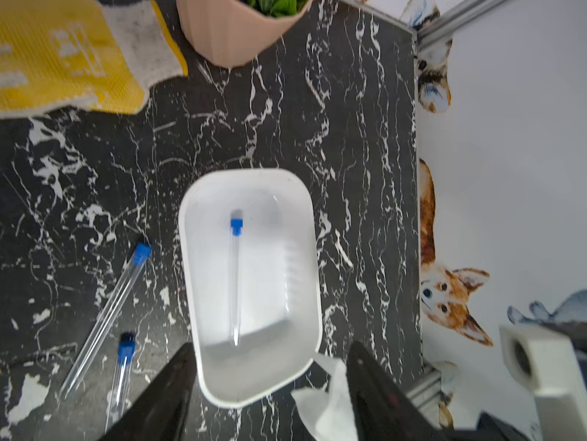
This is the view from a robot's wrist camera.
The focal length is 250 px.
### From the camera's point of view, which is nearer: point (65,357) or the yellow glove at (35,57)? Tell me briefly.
The yellow glove at (35,57), I think.

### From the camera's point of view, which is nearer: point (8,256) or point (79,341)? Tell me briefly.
Point (8,256), I think.

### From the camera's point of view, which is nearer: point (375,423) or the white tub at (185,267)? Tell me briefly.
Point (375,423), I think.

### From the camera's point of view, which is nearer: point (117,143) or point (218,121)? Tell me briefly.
Point (117,143), I think.

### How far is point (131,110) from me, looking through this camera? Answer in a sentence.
I'd estimate 0.253m.

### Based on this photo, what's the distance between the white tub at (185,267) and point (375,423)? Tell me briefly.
0.208m

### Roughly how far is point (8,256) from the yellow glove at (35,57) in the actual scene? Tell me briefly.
Roughly 0.175m in a straight line.

